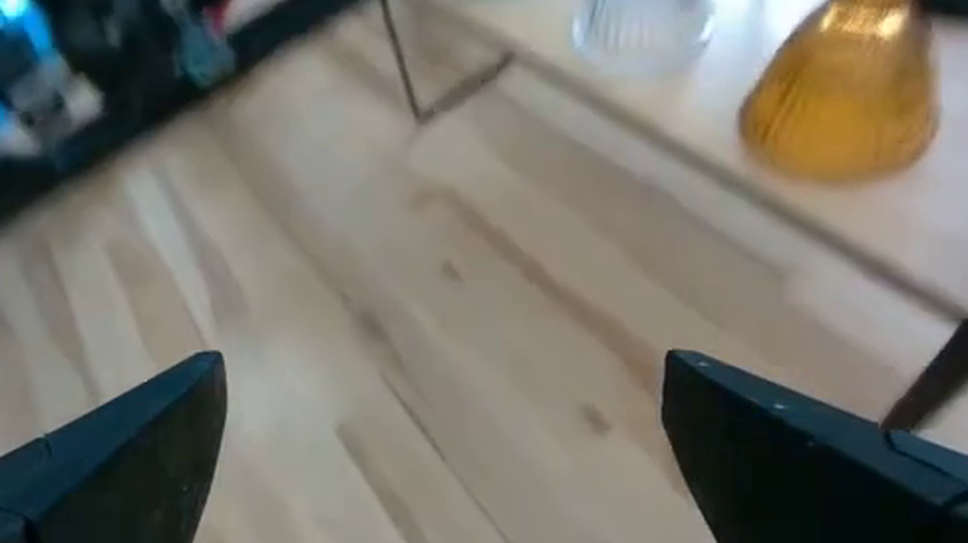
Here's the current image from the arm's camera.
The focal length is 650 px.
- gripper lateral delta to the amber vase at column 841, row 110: right 16 centimetres
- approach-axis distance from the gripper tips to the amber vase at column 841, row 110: 15 centimetres
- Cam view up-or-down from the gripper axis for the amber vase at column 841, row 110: up
